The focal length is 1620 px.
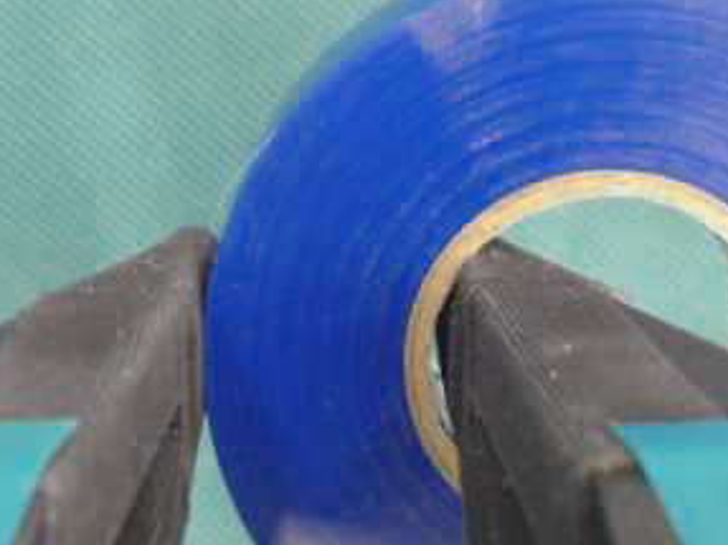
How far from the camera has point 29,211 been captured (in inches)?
9.00

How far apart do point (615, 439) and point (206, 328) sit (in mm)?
57

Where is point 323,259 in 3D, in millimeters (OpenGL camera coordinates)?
(-4, 1, -142)

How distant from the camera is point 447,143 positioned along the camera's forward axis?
13.9 cm

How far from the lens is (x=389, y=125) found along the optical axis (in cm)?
13.9

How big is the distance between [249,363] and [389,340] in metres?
0.013

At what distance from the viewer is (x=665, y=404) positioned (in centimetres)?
10.6

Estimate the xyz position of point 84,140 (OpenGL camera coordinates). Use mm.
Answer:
(-40, 19, -228)

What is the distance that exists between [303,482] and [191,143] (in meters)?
0.091

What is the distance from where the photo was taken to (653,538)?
8.3cm

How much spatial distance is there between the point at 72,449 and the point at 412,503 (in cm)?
5.8

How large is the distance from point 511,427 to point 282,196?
0.121 ft

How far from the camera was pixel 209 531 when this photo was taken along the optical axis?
236mm

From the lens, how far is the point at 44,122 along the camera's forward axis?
0.227m

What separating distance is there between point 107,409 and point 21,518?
2.2 centimetres

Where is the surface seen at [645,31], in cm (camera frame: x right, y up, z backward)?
(2.3, 2.0, -13.5)

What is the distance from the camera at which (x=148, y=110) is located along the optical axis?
0.746 feet

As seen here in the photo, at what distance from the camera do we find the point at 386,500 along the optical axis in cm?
14.8
